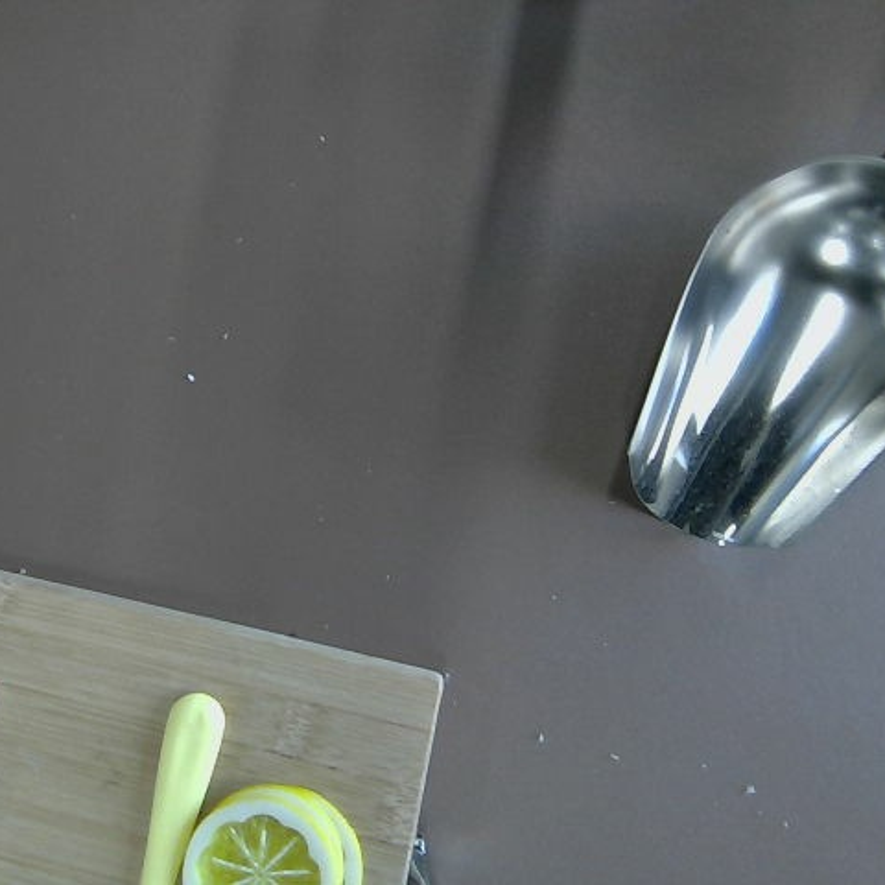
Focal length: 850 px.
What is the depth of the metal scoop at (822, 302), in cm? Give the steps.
Actual span ≈ 14.6 cm
Edge pixels: (736, 543), (874, 160)
Span in pixels = √((874 - 736)² + (543 - 160)²) = 407 px
Depth = focal length × actual span / span in pixels = 850 × 14.6 / 407 = 30.5 cm
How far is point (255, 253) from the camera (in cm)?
37.1
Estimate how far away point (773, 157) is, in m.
0.35
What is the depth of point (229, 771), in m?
0.33
